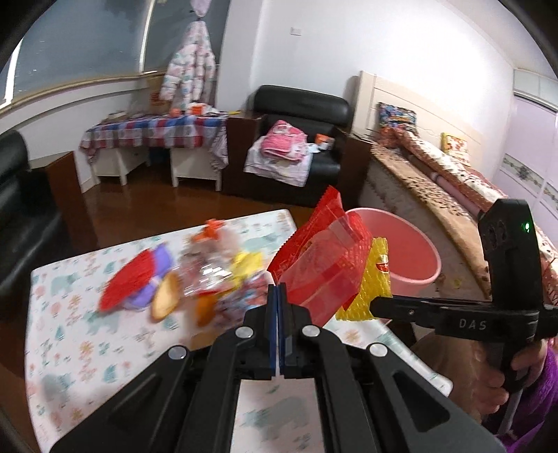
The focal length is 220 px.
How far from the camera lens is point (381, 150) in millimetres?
1279

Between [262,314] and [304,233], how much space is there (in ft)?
0.251

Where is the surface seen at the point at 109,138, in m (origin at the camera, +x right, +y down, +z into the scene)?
(-1.303, -0.767, 1.155)

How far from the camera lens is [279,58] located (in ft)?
4.591

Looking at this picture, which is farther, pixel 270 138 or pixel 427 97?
pixel 427 97

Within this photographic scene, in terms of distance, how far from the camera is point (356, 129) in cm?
161.6

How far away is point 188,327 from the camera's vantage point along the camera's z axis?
22.6cm

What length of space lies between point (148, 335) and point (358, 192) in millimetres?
1419

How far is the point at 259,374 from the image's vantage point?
0.213 ft

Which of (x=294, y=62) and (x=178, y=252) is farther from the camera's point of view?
(x=294, y=62)

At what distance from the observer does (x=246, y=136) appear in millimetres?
1192

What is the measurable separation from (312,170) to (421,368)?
1.216 meters

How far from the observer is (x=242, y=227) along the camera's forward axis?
380mm

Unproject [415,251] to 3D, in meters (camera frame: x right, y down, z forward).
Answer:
(0.315, 0.033, 0.417)

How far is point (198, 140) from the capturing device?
123.6 centimetres

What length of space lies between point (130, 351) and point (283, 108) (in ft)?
5.791

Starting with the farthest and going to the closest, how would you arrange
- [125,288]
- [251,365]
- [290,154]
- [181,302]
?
[290,154] → [181,302] → [125,288] → [251,365]

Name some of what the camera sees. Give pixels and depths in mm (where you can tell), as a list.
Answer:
- red patterned wrapper [324,258]: 135 mm
- floral tablecloth [87,313]
- checked table [153,132]: 1164 mm
